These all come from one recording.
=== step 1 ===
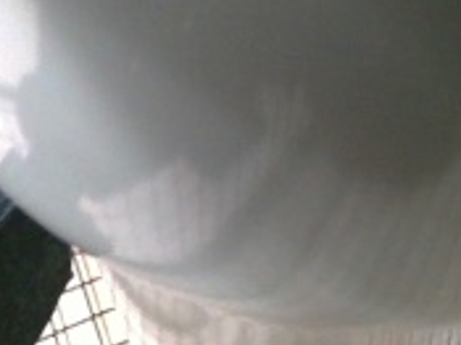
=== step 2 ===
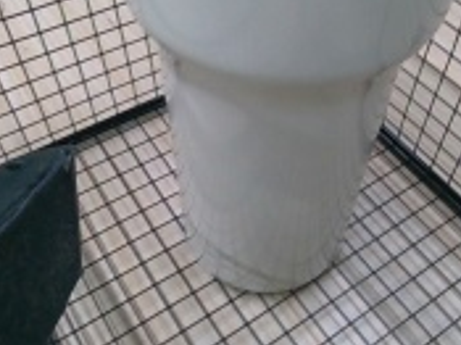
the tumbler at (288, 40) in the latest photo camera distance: 5.1 inches
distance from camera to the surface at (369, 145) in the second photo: 7.9 inches
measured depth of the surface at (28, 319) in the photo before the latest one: 3.2 inches
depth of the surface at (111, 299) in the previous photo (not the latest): 8.1 inches
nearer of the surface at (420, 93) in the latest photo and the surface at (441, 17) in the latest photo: the surface at (441, 17) in the latest photo
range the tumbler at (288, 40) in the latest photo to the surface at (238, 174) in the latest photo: 2.7 inches
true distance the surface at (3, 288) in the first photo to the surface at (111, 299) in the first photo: 5.4 inches
